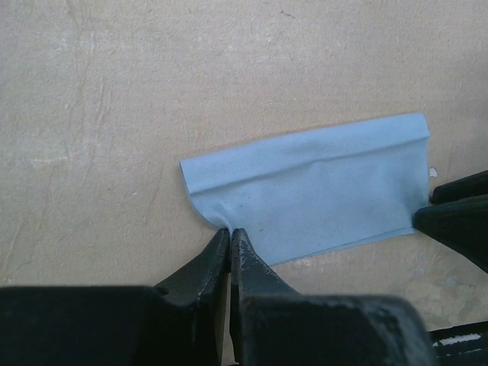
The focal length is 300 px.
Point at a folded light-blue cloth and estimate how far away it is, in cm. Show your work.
Location: (320, 191)
Edge pixels: (300, 132), (327, 249)
Apparent size = sqrt((327 - 300)^2 + (249 - 132)^2) = 120 px
Real size: about 6.6 cm
Depth = focal length * real size / apparent size = 300 * 6.6 / 120 = 16.5 cm
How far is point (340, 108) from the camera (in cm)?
16.3
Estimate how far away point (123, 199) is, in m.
0.143
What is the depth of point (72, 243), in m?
0.139
